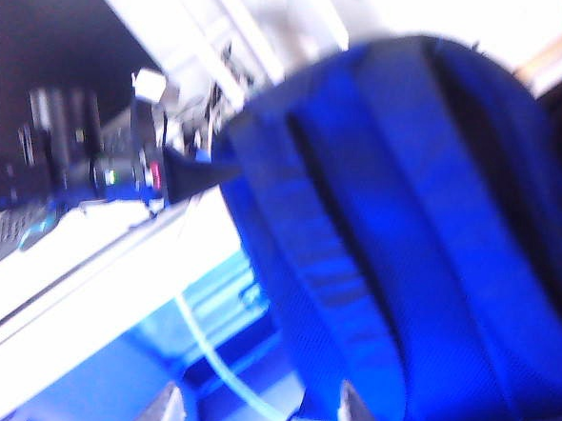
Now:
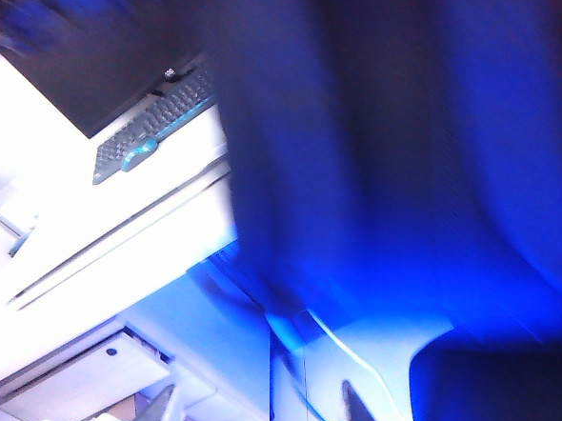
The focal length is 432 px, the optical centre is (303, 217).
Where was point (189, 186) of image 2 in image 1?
[91, 262]
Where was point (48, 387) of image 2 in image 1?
out of view
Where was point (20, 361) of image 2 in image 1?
out of view
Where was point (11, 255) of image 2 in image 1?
out of view
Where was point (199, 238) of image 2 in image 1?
[104, 318]
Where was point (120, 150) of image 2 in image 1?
[14, 229]
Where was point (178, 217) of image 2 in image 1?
[80, 297]
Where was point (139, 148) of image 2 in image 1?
[35, 226]
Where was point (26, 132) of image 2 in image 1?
out of view
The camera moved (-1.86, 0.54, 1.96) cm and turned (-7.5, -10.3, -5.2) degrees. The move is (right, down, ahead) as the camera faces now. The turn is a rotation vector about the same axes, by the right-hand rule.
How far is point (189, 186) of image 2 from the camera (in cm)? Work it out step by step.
Same point in image 1: (91, 262)
Lens distortion: small
Without the rotation = (91, 262) rotated by (7.5, 10.3, 5.2) degrees = (180, 189)
Shift in x = 180 − 189 = -9 px, too small to triangulate
Depth ≈ 75.0 cm
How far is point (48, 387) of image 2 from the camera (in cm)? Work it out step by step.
Same point in image 1: out of view, so can't triangulate
Depth ≈ 97.0 cm
